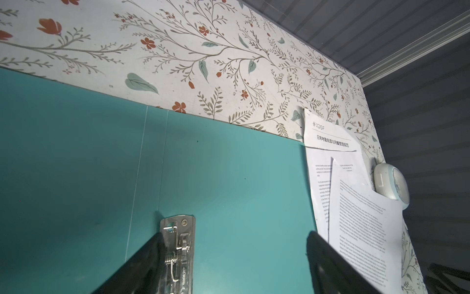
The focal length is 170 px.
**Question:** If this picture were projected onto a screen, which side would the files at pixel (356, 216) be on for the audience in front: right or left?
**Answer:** right

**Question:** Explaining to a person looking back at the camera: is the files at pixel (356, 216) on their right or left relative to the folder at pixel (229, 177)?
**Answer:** left

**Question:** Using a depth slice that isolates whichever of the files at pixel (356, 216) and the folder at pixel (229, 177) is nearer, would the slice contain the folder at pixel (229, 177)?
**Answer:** yes

